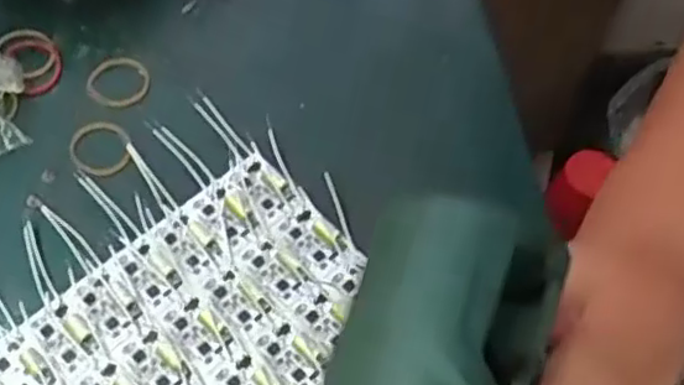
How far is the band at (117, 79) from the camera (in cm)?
38.1
